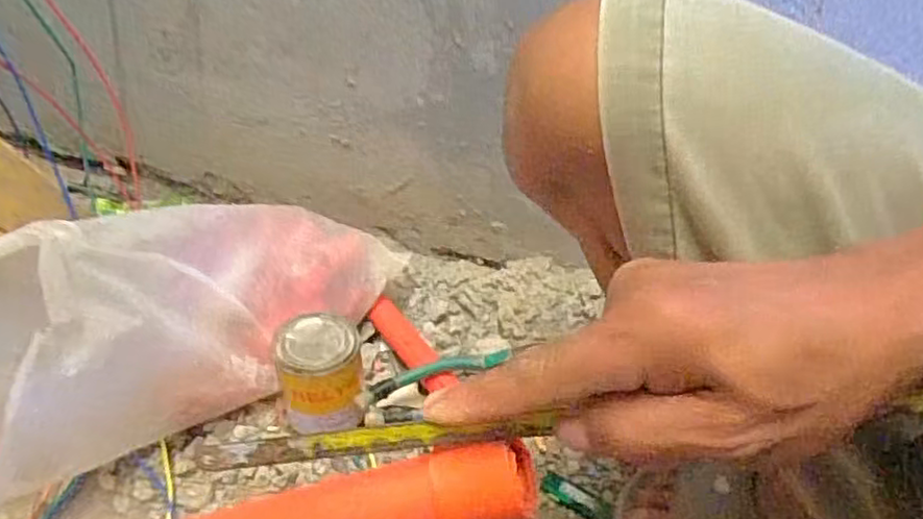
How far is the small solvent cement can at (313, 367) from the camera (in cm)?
71.0
